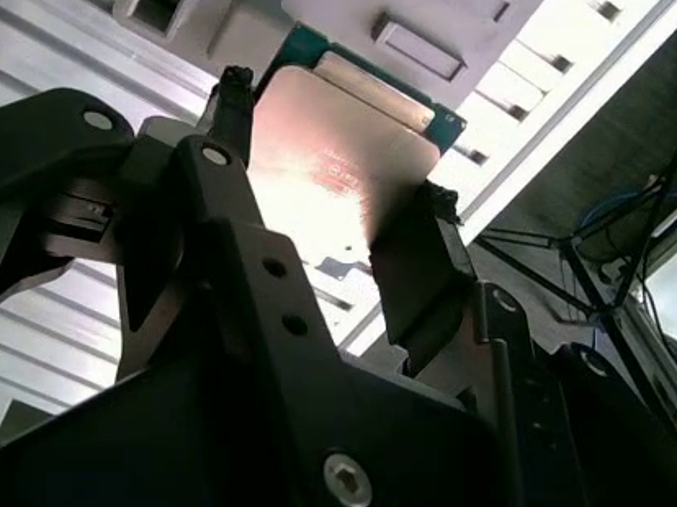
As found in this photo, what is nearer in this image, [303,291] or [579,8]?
[303,291]

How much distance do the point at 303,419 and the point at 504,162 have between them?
16.26 inches

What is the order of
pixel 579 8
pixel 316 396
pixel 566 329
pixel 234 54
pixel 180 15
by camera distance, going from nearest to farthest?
1. pixel 316 396
2. pixel 234 54
3. pixel 180 15
4. pixel 579 8
5. pixel 566 329

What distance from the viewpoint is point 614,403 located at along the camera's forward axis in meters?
0.110

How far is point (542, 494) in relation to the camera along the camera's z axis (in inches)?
3.07

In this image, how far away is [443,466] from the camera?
0.082m

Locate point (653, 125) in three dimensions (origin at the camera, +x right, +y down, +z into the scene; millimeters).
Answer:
(652, -268, 1390)

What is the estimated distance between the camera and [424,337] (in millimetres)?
127

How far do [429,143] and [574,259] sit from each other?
4.293 feet

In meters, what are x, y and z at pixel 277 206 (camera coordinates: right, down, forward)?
(-0.014, -0.011, 0.147)

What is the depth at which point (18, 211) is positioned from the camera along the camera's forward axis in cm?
8.6

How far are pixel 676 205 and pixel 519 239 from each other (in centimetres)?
31.4

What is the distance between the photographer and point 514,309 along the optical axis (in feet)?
0.396

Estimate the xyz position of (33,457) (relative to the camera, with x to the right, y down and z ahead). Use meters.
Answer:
(-0.028, 0.019, 0.058)

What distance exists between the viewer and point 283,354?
74 millimetres

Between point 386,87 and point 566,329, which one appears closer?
point 386,87

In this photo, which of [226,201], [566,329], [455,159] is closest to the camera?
[226,201]

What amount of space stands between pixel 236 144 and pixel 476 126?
13.60 inches

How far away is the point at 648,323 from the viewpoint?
1.237 metres

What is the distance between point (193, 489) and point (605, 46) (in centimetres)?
41.5

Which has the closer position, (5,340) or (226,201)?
(226,201)

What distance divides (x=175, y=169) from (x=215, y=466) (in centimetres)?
5.2

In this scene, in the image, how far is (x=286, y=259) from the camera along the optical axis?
8.9 cm
